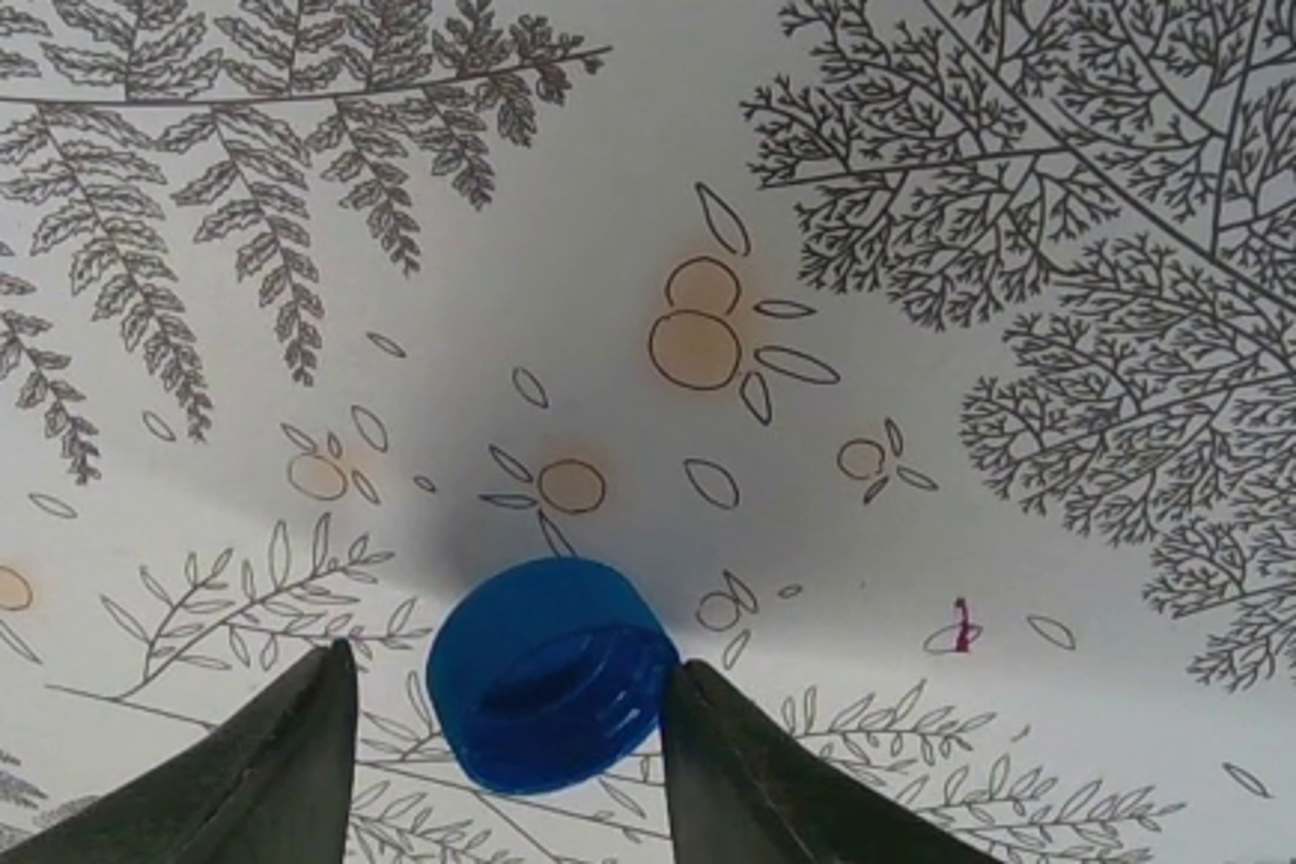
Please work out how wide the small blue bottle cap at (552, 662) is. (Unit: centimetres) Best guess: 3.0 cm.
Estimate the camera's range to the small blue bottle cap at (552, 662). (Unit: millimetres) That's 148 mm.
